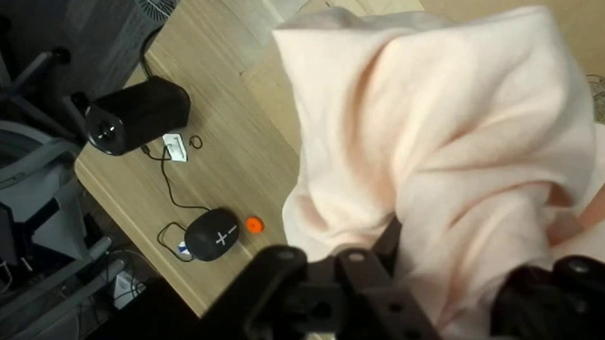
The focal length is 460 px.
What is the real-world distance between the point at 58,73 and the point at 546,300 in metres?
2.727

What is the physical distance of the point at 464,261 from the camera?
0.406 ft

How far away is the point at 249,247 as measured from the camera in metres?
1.083

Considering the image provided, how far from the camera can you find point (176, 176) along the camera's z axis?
1.103 meters

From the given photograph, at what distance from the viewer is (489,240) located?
121 mm

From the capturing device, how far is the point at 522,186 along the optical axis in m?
0.131

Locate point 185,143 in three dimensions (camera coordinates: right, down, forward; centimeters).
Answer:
(-25.4, -5.8, 104.1)

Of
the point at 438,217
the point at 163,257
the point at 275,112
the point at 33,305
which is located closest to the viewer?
the point at 438,217

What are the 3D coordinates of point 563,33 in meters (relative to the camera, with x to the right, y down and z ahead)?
(0.211, -0.111, 0.360)

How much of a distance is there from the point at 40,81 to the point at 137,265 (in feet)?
3.748

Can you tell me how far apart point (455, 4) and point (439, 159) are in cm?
30.4

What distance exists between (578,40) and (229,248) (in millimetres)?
908

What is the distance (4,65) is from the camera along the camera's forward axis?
8.197ft

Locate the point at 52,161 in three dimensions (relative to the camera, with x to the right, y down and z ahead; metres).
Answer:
(-0.912, -0.030, 1.786)

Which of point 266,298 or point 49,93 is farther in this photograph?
point 49,93

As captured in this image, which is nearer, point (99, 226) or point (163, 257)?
point (163, 257)

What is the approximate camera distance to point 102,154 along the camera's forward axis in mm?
1213

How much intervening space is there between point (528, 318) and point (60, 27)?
8.546 feet

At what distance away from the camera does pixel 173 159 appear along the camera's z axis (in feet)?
3.551

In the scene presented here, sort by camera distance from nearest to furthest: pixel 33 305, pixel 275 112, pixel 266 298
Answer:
pixel 266 298
pixel 275 112
pixel 33 305

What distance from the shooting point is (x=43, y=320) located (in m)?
2.789

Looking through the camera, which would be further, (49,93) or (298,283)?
(49,93)

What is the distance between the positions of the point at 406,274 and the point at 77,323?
3.439 metres
